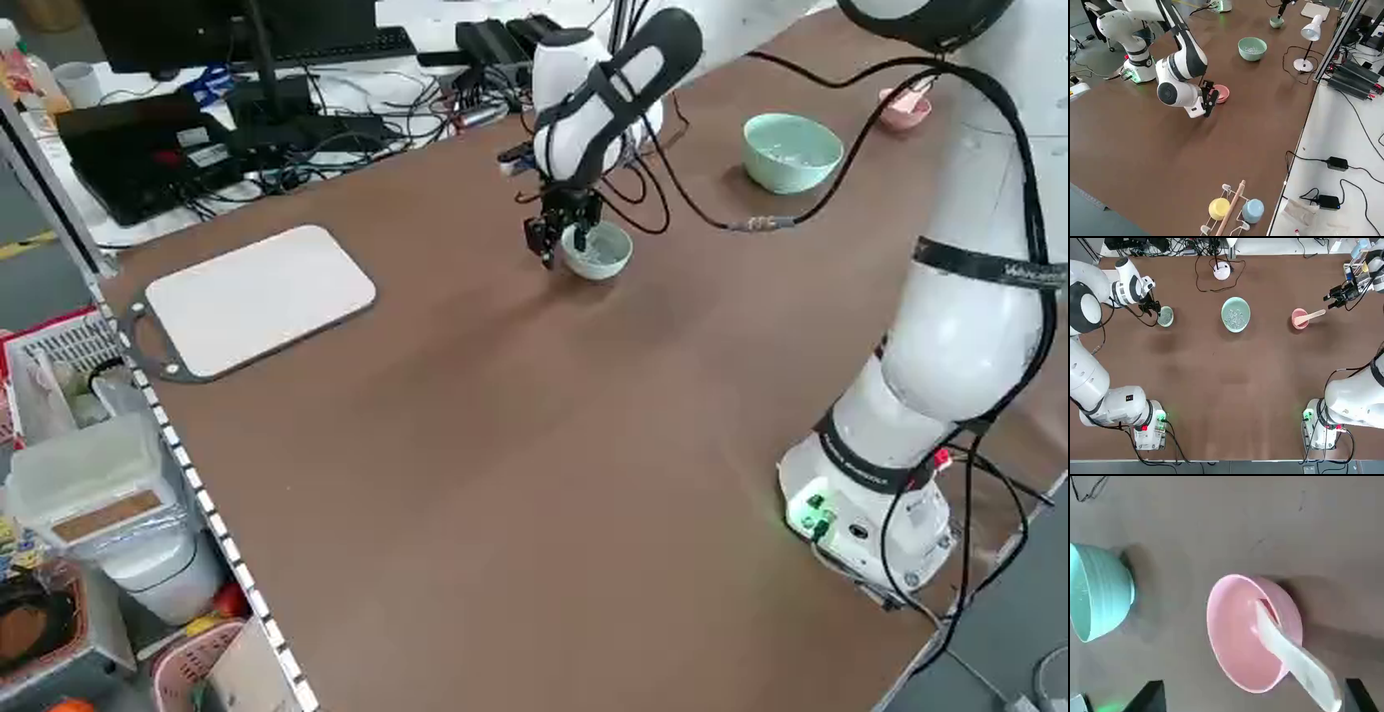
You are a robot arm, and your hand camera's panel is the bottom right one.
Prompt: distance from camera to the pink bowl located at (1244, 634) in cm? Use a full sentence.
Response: Relative to the camera, the pink bowl located at (1244, 634) sits at a depth of 35.9 cm.

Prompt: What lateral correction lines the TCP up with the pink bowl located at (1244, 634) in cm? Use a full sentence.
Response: To be in line with the pink bowl located at (1244, 634), the fingertips should slide 2.6 cm left.

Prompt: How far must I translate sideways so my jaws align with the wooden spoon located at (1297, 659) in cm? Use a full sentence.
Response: Taken left-right from the claw, the wooden spoon located at (1297, 659) is located 2.5 cm right.

